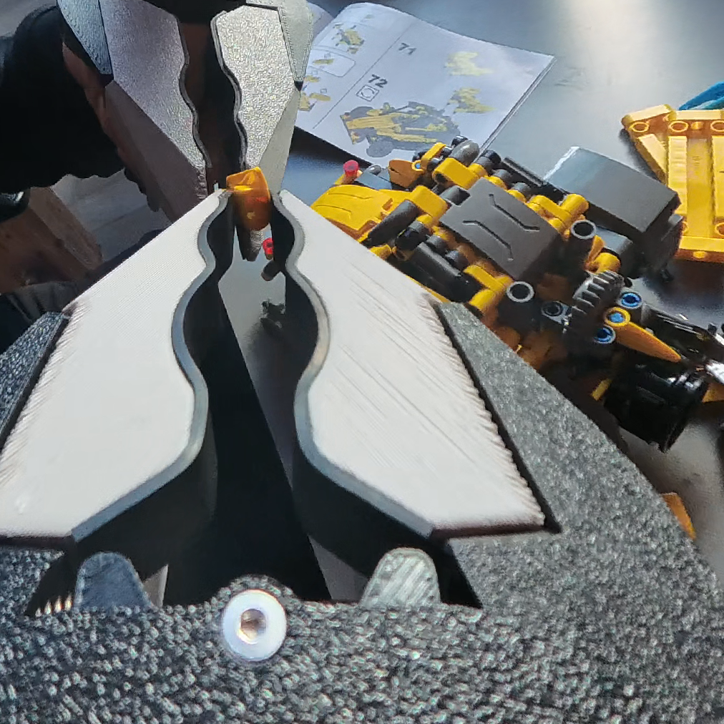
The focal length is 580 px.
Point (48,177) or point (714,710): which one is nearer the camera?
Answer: Point (714,710)
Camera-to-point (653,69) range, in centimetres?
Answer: 33.9 centimeters
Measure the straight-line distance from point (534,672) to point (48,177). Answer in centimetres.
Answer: 41.0 centimeters
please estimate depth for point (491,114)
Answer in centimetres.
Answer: 34.5 centimeters
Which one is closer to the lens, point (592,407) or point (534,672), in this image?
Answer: Point (534,672)
